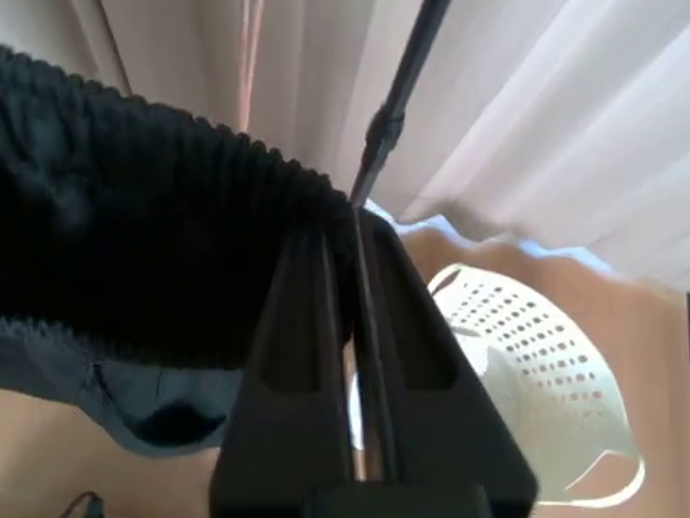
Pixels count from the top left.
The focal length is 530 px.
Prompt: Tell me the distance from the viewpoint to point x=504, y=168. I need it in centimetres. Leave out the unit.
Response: 111.2

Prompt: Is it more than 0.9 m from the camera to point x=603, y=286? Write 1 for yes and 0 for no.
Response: 1

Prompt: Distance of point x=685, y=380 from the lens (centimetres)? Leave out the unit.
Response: 141.5

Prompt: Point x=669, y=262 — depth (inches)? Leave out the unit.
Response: 53.7

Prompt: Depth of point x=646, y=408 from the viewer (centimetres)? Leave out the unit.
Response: 137.1

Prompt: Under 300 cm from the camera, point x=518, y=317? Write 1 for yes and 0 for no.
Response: 1

